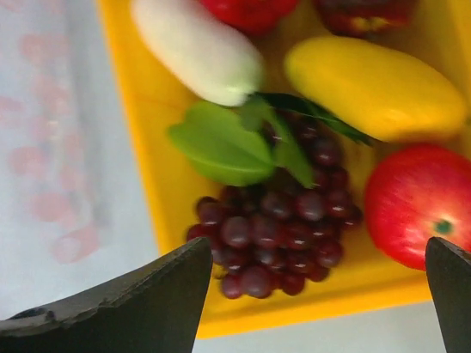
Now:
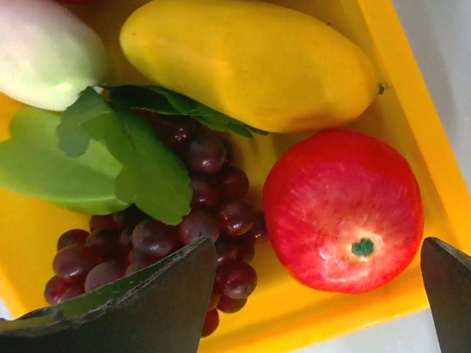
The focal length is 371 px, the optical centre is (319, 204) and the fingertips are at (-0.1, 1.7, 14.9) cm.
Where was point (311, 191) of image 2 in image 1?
[411, 179]
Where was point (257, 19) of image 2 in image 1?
[387, 58]
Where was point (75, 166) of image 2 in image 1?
[229, 144]
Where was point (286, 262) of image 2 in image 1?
[380, 233]
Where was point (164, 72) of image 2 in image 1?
[309, 87]
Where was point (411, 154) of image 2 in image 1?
out of view
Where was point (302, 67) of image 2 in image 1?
[414, 95]
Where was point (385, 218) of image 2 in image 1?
[464, 208]
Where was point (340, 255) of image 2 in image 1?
[426, 231]
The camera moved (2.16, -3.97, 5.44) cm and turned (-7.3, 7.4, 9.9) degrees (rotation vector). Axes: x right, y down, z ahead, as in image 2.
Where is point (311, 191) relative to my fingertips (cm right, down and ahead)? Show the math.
Same point in image 1: (411, 179)
Lens distortion: small
With the camera's turn undone = (411, 179) rotated by (7.3, -7.4, -9.9) degrees = (353, 121)
Shift in y = 121 - 191 = -70 px
Pixels from centre = 121 - 204 = -83 px
Depth = (focal length * move down - pixels from centre * move ahead) / shift = (371 * (-3.97) - (-83) * 5.44) / (-70) = (-1472.87 - (-451.52)) / (-70) = -1021.35 / (-70) = 14.6 cm
Right of the camera = (x - centre x) * depth / focal length = (311 - 319) * 14.6 / 371 = -0.3 cm
Down from the camera = (y - centre y) * depth / focal length = (191 - 204) * 14.6 / 371 = -0.5 cm
From the fingertips = (right, down, depth) - fingertips = (-0.3, -0.5, 14.6) - (-0.1, 1.7, 14.9) = (-0.2, -2.2, -0.3) cm
Between the fingers? maybe
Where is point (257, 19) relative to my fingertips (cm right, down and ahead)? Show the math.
Same point in image 1: (387, 58)
Lens distortion: small
With the camera's turn undone = (387, 58) rotated by (7.3, -7.4, -9.9) degrees = (310, -4)
Shift in x = 310 - 257 = 53 px
Pixels from centre = 310 - 319 = -9 px
Depth = (focal length * move right - pixels from centre * move ahead) / shift = (371 * 2.16 - (-9) * 5.44) / 53 = (801.36 - (-48.96)) / 53 = 850.32 / 53 = 16.0 cm
Right of the camera = (x - centre x) * depth / focal length = (257 - 319) * 16.0 / 371 = -2.7 cm
Down from the camera = (y - centre y) * depth / focal length = (19 - 204) * 16.0 / 371 = -8.0 cm
From the fingertips = (right, down, depth) - fingertips = (-2.7, -8.0, 16.0) - (-0.1, 1.7, 14.9) = (-2.6, -9.7, 1.1) cm
Between the fingers? no
